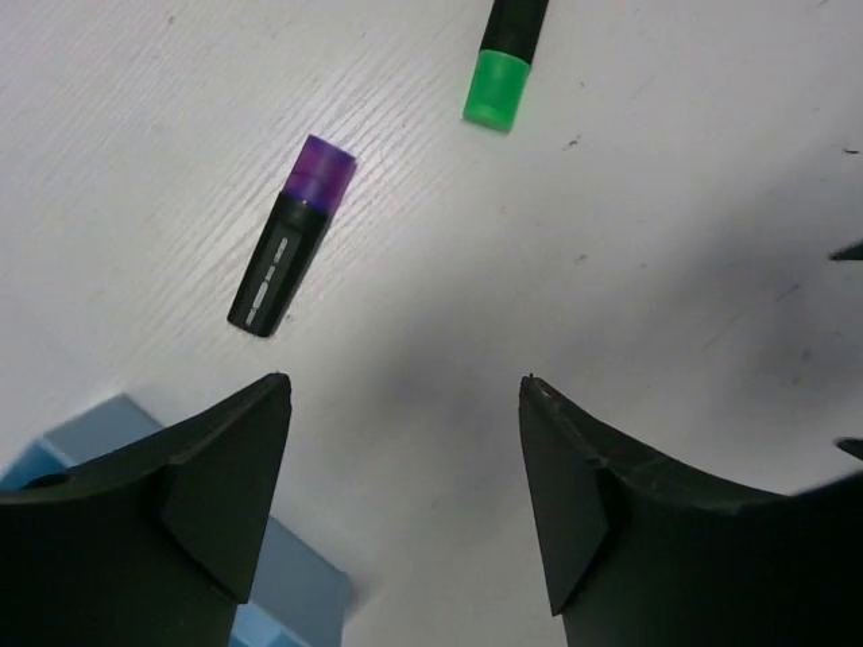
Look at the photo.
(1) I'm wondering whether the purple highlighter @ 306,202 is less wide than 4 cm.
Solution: yes
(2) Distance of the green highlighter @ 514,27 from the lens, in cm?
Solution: 25.7 cm
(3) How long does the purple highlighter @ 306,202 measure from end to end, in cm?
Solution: 10.3 cm
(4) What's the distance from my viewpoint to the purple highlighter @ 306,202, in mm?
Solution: 261 mm
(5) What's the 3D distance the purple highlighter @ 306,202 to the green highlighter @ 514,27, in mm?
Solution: 133 mm
